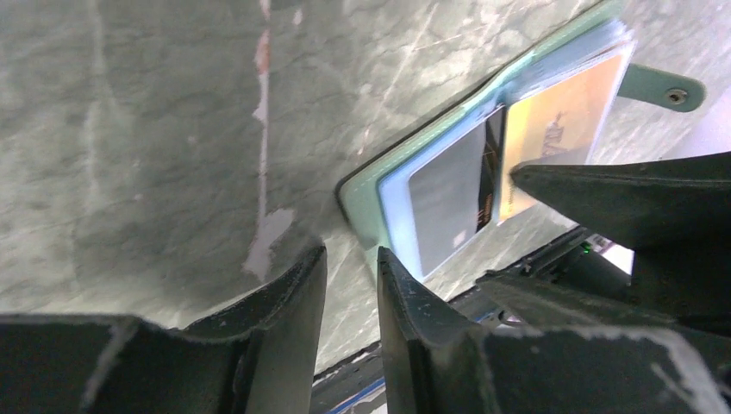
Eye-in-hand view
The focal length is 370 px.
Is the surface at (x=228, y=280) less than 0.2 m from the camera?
yep
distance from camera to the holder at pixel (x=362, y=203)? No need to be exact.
0.14 m
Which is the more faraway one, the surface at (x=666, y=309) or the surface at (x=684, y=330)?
the surface at (x=666, y=309)
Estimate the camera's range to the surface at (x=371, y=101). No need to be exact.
0.12 m
